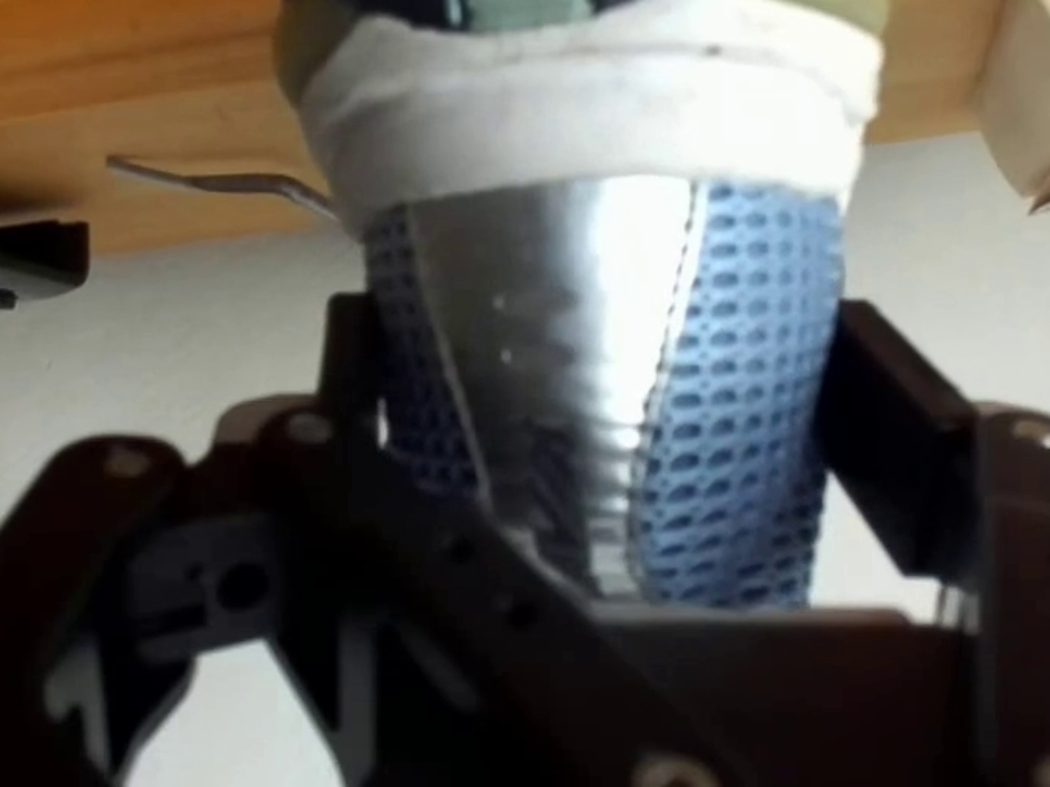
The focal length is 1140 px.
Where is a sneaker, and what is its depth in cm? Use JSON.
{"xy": [579, 72], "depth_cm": 13.0}
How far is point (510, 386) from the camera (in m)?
0.138
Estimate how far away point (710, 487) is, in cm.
13.9
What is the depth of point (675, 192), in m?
0.132
